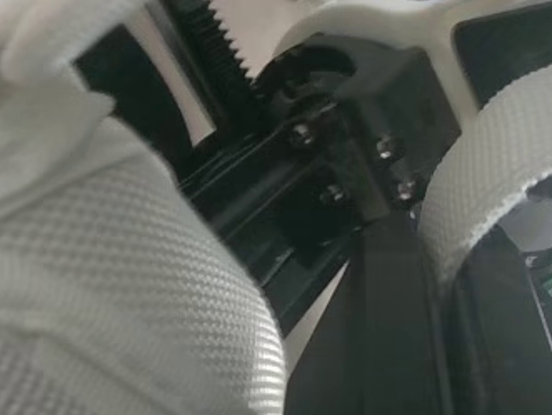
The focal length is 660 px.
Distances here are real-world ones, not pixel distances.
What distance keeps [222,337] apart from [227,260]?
12mm

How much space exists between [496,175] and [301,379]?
3.1 centimetres

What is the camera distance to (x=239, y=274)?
0.314 feet

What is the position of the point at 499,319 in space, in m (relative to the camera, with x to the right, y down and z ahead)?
(0.022, 0.011, 0.063)

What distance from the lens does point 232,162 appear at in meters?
0.14

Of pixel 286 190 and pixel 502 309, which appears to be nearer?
pixel 502 309

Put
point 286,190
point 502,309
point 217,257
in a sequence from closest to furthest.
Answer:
point 502,309, point 217,257, point 286,190

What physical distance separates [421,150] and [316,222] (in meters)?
0.03

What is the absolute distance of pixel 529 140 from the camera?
7.1cm

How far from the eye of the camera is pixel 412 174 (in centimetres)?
13.9

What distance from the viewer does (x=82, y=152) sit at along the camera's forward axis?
0.07 m

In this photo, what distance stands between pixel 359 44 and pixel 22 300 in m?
0.11

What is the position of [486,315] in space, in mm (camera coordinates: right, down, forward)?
(21, 11, 64)

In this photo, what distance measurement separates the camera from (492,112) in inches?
3.04

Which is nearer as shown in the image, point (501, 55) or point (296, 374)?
point (296, 374)

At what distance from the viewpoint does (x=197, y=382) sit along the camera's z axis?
81 mm

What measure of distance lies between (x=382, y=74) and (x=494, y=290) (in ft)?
0.27

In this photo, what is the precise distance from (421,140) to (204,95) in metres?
0.05

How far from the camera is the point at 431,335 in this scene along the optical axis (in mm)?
63

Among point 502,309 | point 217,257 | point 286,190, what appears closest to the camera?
point 502,309

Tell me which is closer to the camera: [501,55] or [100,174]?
[100,174]

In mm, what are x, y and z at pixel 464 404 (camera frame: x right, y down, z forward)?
(17, 18, 60)

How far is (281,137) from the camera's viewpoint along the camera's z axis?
0.461ft
